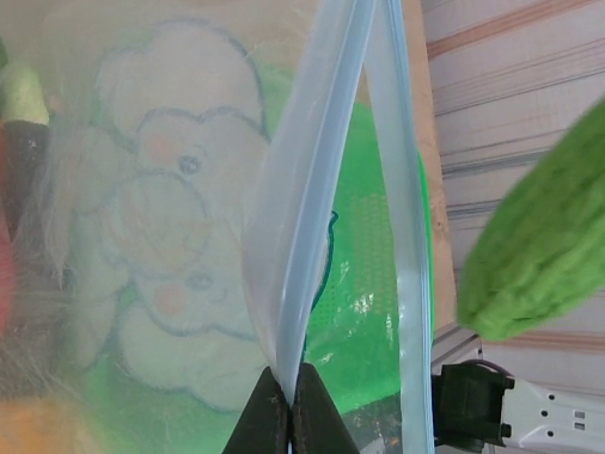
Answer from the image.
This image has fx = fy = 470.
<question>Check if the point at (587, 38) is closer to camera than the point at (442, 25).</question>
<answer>Yes.</answer>
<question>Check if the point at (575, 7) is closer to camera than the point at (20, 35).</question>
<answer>No.</answer>
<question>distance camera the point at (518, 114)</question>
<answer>775 mm.</answer>
